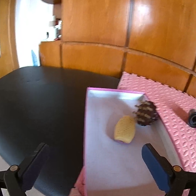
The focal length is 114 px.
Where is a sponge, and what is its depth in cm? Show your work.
Position in the image: (124, 129)
Edge pixels: (114, 126), (135, 131)
Apparent size = sqrt((135 - 114)^2 + (131 - 126)^2) = 22 px
Real size: about 4.4 cm
Distance from the camera = focal length * real size / apparent size = 114 * 4.4 / 22 = 22.8 cm
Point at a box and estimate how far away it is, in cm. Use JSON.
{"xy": [85, 129], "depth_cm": 21.7}
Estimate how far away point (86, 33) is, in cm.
49.9
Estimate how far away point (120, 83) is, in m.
0.443
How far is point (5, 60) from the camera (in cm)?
118.9
